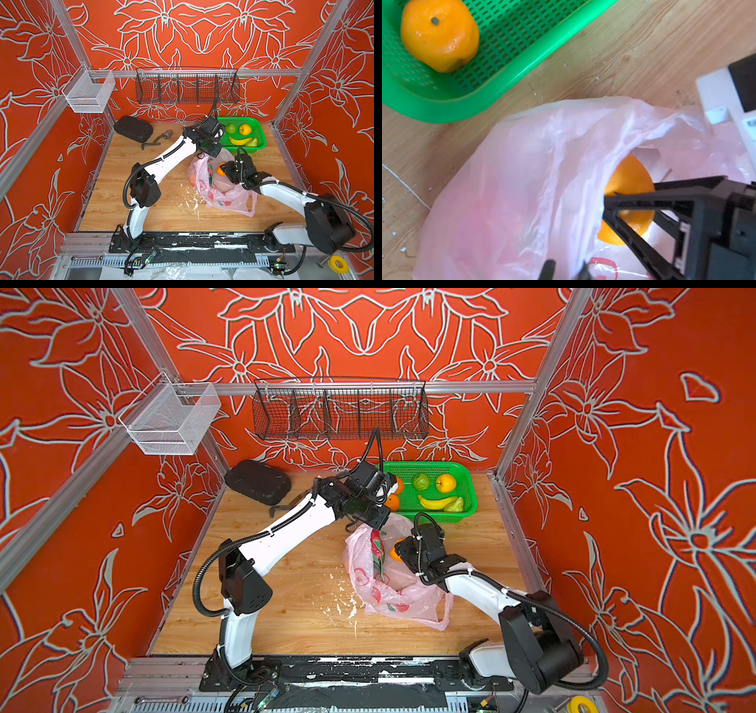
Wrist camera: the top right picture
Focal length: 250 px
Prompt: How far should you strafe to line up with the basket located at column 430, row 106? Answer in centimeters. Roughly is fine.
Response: Just about 10 cm left.

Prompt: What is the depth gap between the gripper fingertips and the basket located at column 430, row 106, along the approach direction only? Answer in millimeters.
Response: I'd say 126 mm.

